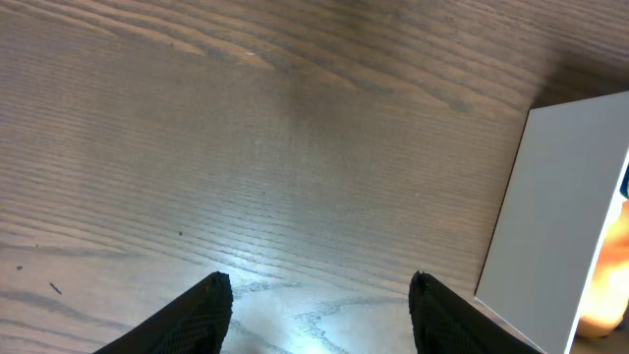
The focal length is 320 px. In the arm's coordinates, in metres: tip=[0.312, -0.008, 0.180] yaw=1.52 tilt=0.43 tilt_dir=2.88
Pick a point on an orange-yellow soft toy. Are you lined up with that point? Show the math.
Orange-yellow soft toy: at (605, 296)
Spot straight below the gripper: (295, 207)
Offset right in the image ≈ 0.273 m
Offset up in the image ≈ -0.076 m
Image right, in the arm's axes = (cos(yaw), sin(yaw)) = (cos(1.52), sin(1.52)) = (0.051, 0.999)
Image up, in the arm's axes = (-sin(yaw), cos(yaw)) = (-0.999, 0.051)
Move = offset right · image right + offset up · image up = 0.273 · (0.051, 0.999) + (-0.076) · (-0.999, 0.051) = (0.090, 0.269) m
Goal = tip + move = (0.312, -0.008) + (0.090, 0.269) = (0.402, 0.261) m
Distance to move = √(0.090² + 0.269²) = 0.284 m
Lined up (within 0.02 m)? 0.284 ≥ 0.02, so no
